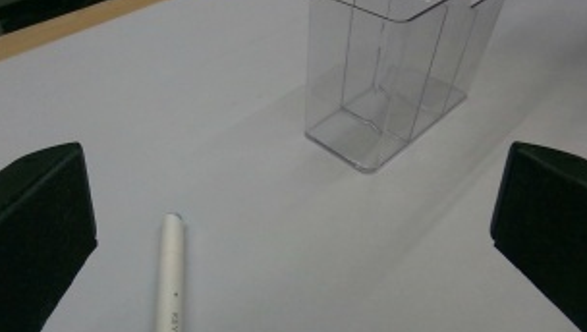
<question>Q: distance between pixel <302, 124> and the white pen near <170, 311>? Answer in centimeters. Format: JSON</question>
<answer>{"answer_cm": 17.0}</answer>
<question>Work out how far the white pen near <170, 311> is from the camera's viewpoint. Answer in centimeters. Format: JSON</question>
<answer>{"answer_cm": 19.4}</answer>
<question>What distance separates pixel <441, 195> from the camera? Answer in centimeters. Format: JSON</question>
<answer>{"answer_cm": 26.4}</answer>
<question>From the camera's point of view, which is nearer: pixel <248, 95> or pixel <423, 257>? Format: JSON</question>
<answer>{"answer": "pixel <423, 257>"}</answer>
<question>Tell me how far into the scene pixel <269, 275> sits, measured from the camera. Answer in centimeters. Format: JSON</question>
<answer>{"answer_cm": 22.2}</answer>
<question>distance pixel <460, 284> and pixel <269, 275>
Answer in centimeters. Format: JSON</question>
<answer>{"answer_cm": 9.9}</answer>
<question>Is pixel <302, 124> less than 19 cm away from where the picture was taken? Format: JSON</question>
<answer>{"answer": false}</answer>
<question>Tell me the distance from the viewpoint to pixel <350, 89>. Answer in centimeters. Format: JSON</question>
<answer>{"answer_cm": 25.0}</answer>
